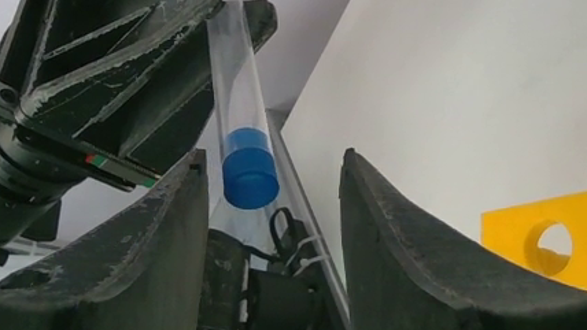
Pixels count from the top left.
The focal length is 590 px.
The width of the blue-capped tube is 0.012 metres.
